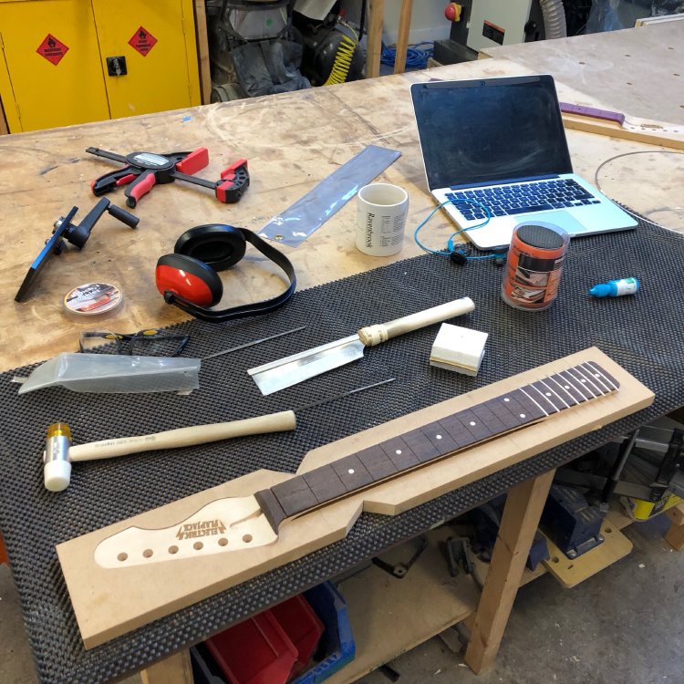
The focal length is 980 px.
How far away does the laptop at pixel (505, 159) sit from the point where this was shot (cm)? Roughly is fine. 161
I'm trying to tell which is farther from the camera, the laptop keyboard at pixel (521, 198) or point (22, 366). laptop keyboard at pixel (521, 198)
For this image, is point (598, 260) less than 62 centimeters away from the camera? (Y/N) N.
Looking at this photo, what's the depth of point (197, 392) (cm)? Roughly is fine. 122
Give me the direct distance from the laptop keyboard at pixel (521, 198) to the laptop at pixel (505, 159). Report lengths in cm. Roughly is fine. 9
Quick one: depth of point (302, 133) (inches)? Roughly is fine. 71
